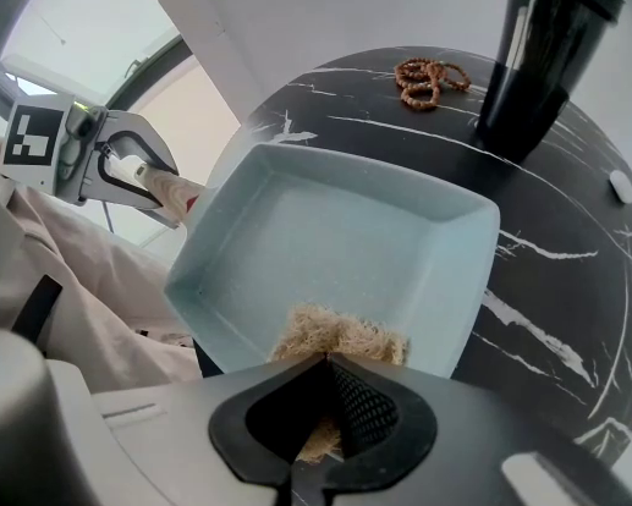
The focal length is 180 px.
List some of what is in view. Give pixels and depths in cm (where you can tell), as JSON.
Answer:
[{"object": "pan", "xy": [336, 237], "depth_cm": 13.8}, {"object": "bottle", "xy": [539, 53]}]

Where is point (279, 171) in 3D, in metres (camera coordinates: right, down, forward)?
(-0.037, -0.080, 0.175)

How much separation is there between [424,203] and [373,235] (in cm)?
4.2

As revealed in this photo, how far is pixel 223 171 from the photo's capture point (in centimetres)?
22.1

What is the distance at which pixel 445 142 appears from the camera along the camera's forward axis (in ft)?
0.480

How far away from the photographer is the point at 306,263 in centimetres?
13.8

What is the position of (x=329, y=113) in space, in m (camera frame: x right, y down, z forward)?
(0.015, -0.178, 0.205)

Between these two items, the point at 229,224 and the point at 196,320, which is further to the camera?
the point at 229,224

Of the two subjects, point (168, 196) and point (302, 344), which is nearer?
point (302, 344)

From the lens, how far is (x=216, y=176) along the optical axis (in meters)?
0.221

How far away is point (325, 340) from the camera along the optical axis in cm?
12.0

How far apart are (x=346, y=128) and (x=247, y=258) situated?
0.567 ft

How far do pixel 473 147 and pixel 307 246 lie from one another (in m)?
0.192

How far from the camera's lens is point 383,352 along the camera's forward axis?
10.7cm

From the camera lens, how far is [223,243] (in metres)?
0.166

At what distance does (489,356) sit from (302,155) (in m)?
0.202

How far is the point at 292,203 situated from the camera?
161 mm
